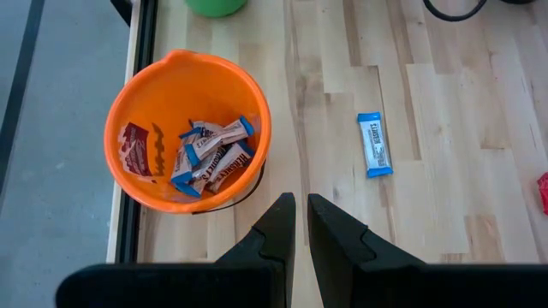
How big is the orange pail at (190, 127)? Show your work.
True size ≈ 16.6 cm
Edges: (151, 207), (225, 60)
Size in the image = √((225 - 151)² + (207 - 60)²) = 165 px
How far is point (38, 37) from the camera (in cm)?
145.2
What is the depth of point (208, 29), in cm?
46.1
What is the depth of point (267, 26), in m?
0.460
